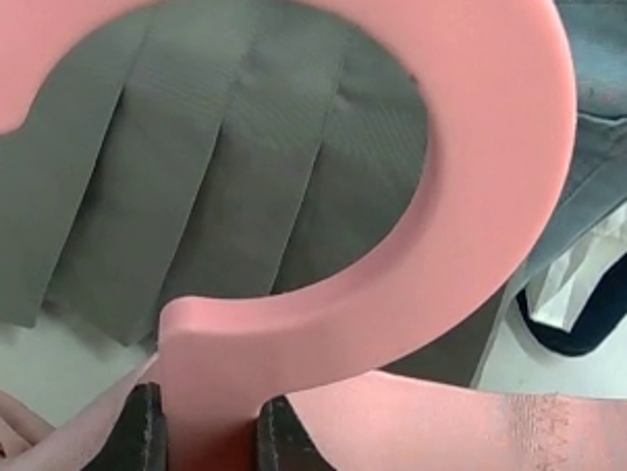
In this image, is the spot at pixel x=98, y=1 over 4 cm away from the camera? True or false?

true

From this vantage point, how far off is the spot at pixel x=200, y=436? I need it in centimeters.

~12.5 cm

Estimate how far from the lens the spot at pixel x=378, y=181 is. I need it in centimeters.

~37.5 cm

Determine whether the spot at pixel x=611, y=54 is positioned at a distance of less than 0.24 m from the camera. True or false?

false

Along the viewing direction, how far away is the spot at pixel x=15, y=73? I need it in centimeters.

~8.6 cm

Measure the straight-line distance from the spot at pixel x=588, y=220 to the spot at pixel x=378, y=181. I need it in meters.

~0.171 m

